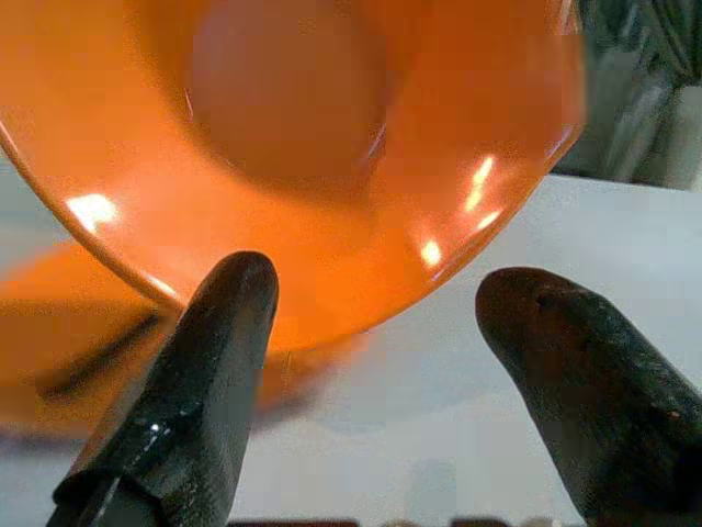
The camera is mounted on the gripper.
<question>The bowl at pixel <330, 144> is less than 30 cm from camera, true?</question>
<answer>yes</answer>
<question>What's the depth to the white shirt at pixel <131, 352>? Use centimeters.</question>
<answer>I can't see the white shirt here.</answer>
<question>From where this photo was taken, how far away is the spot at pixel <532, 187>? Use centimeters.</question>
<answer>17.7 cm</answer>
